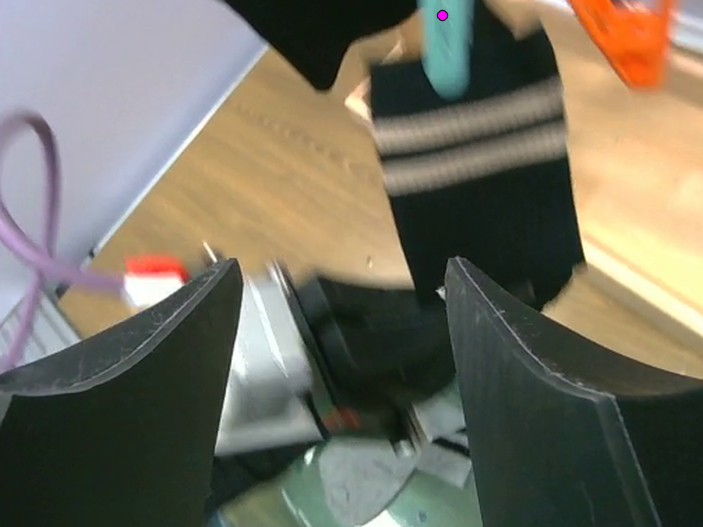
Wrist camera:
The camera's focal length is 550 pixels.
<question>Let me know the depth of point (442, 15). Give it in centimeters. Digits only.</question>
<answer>19</answer>
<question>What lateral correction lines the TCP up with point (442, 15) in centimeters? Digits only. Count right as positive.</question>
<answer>3</answer>
